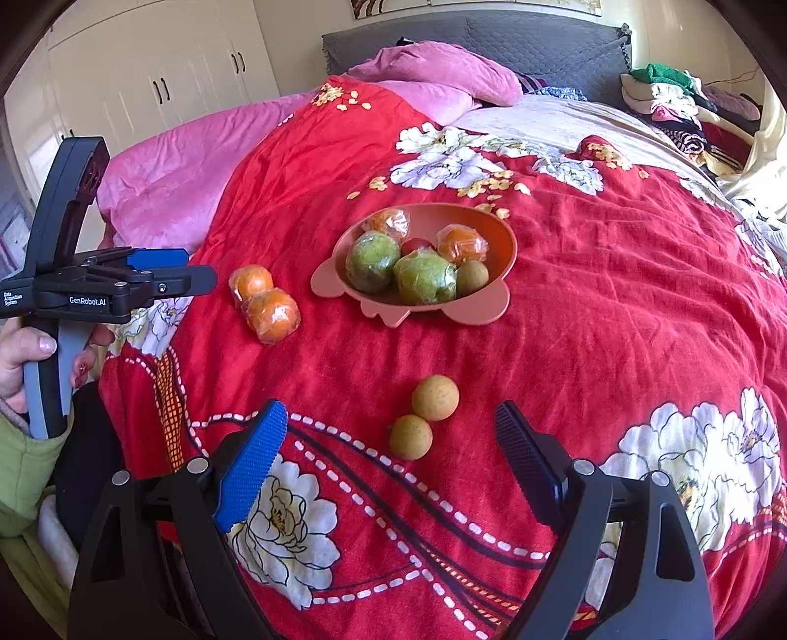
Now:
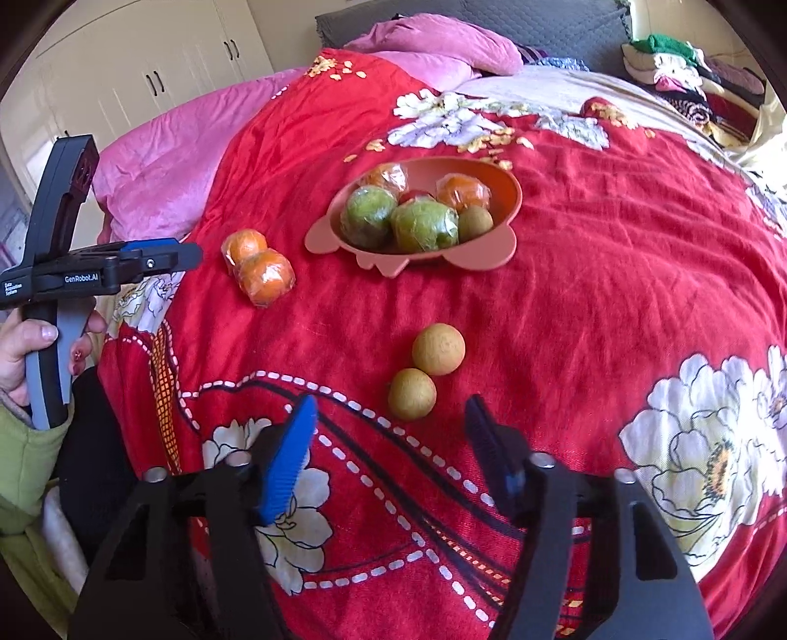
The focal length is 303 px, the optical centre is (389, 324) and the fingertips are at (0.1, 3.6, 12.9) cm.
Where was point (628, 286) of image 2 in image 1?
[609, 341]
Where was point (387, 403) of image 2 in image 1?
[389, 444]
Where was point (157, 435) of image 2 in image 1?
[164, 459]
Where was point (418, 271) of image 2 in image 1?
[418, 321]
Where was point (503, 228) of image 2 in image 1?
[498, 283]
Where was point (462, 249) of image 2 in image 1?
[459, 303]
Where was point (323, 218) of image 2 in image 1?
[328, 260]
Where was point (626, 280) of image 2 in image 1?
[608, 336]
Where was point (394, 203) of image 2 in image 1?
[397, 251]
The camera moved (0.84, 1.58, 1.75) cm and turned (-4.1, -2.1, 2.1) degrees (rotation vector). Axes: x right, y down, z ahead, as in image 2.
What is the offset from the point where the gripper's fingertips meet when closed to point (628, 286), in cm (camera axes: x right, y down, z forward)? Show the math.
Same point in image 1: (609, 341)
Lens distortion: too large to triangulate
Estimated depth: about 12.7 cm
Right of the camera: about 13.2 cm
Down from the camera: about -2.1 cm
From the fingertips = (right, down, depth) - fingertips = (13.2, -2.1, 12.7) - (0.1, 3.6, 12.9) = (13.1, -5.7, -0.2) cm
Between the fingers? no
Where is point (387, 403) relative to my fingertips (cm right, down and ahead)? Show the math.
Same point in image 1: (389, 444)
Lens distortion: small
Without the rotation = (389, 444) rotated by (4.1, 2.1, -2.1) degrees = (404, 419)
Shift in x = 404 - 387 = 17 px
Pixels from centre = 404 - 389 = 15 px
Depth = (focal length * move right - pixels from centre * move ahead) / shift = (303 * 0.84 - 15 * 1.75) / 17 = (254.52 - 26.25) / 17 = 228.27 / 17 = 13.4 cm
Right of the camera = (x - centre x) * depth / focal length = (387 - 389) * 13.4 / 303 = -0.1 cm
Down from the camera = (y - centre y) * depth / focal length = (403 - 324) * 13.4 / 303 = 3.5 cm
From the fingertips = (right, down, depth) - fingertips = (-0.1, 3.5, 13.4) - (0.1, 3.6, 12.9) = (-0.2, -0.1, 0.5) cm
Between the fingers? maybe
